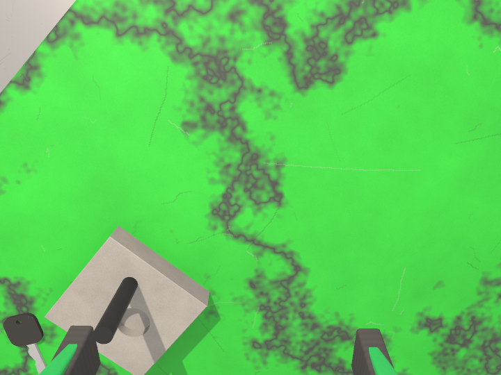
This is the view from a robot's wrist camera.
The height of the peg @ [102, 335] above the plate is 2in.
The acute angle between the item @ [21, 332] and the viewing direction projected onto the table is 9 degrees.
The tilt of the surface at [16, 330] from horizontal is 0 degrees.
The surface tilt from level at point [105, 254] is 0 degrees.
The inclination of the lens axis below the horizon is 74 degrees.
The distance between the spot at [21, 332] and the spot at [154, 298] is 4in.
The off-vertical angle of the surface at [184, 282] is 0 degrees.
